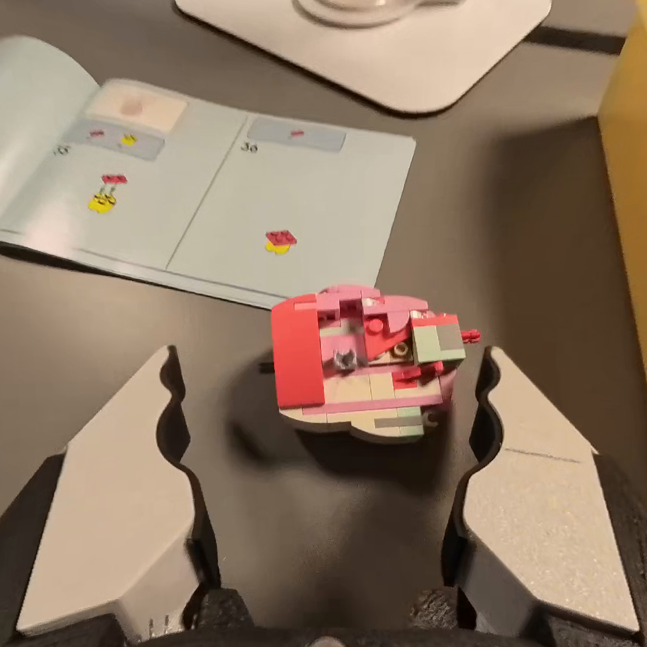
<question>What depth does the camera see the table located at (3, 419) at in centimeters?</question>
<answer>About 16.5 cm</answer>
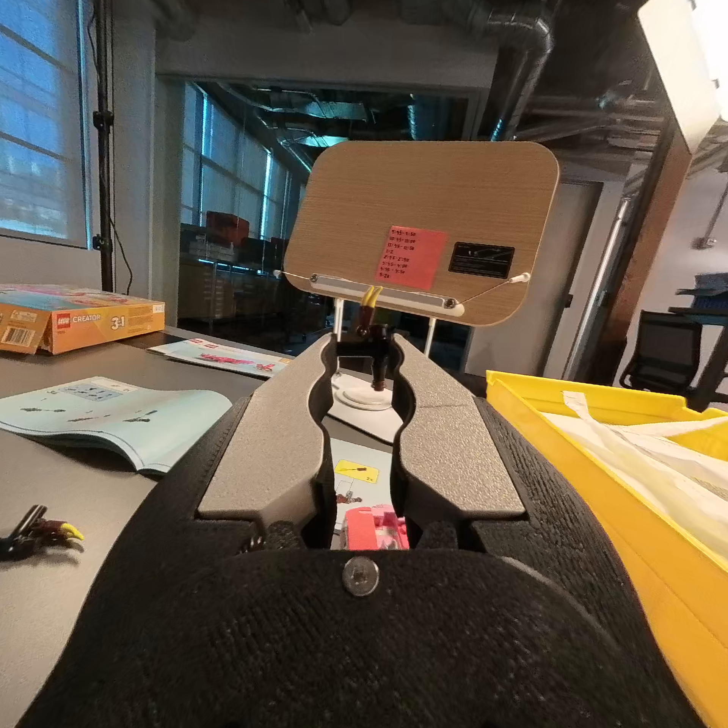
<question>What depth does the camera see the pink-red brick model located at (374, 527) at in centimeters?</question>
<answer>About 17.7 cm</answer>
